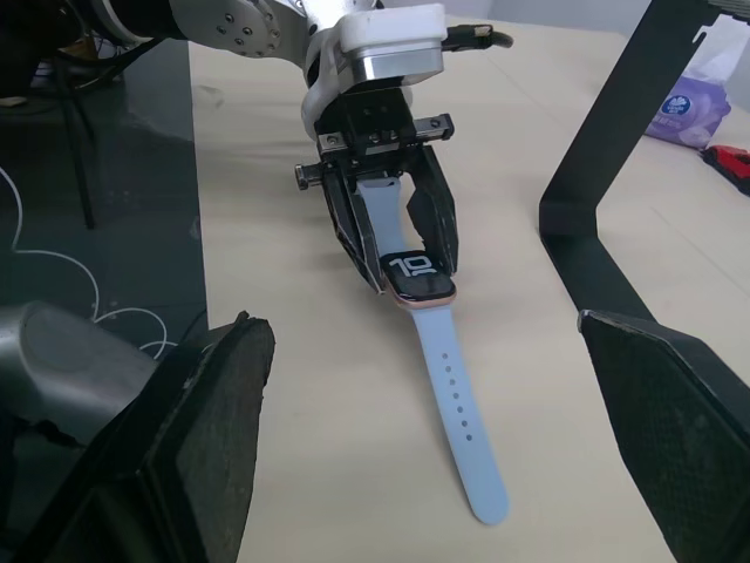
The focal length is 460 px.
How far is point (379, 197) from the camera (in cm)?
25.8
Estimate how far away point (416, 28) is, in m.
0.186
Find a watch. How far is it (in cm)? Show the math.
Location: (423, 290)
Edge pixels: (380, 179), (507, 512)
Apparent span = √((507 − 380)² + (512 − 179)²) = 356 px
True span ≈ 17.9 cm
Distance = focal length × true span ÷ apparent span = 460 × 17.9 ÷ 356 = 23.1 cm
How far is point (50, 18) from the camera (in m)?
0.269
